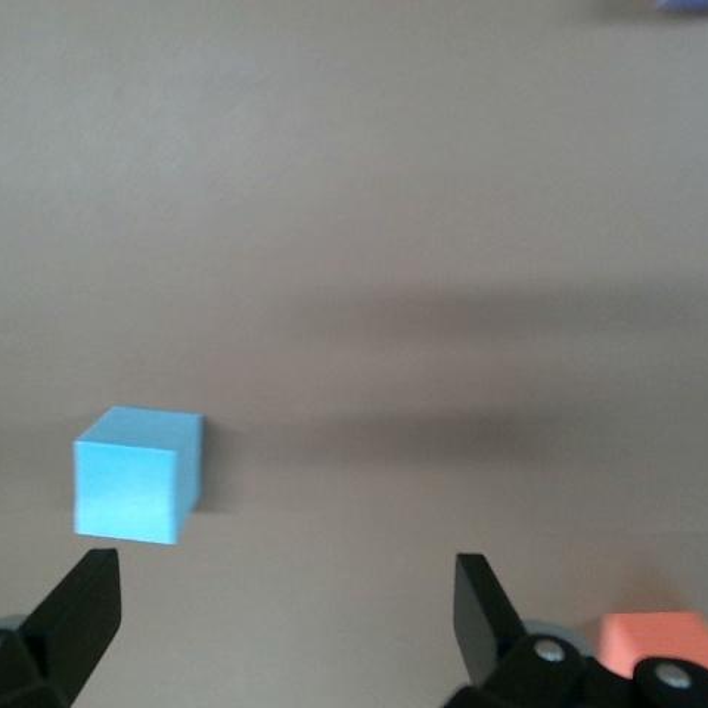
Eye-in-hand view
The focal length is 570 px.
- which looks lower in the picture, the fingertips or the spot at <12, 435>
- The fingertips
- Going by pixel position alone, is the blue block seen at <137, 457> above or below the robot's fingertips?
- Above
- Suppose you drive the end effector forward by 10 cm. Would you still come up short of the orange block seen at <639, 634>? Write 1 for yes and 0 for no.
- 1
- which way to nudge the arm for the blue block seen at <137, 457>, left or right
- Left
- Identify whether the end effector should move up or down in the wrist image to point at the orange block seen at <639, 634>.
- Down
